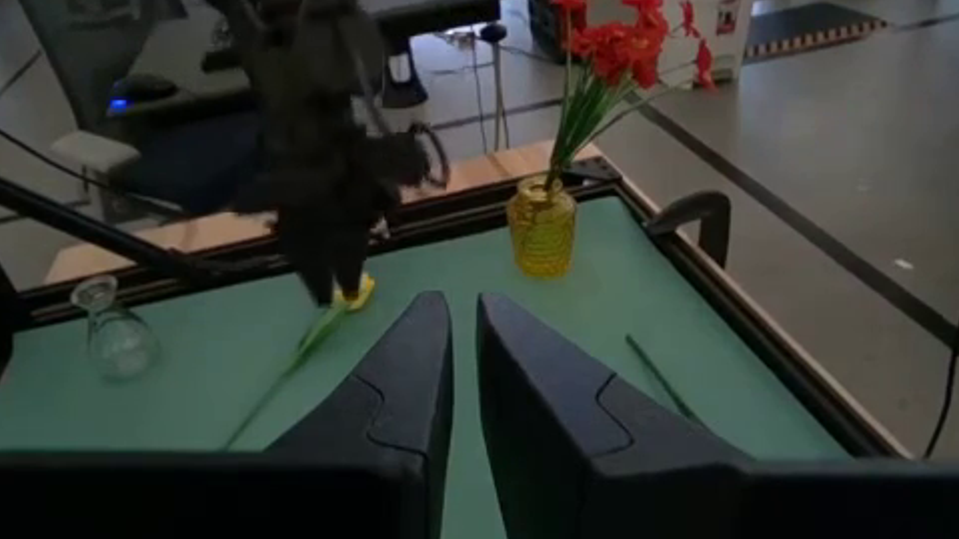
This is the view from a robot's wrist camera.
the vase at 543,207 width estimate: 6.8 cm.
the vase at 543,207 end-to-end length: 10.8 cm.
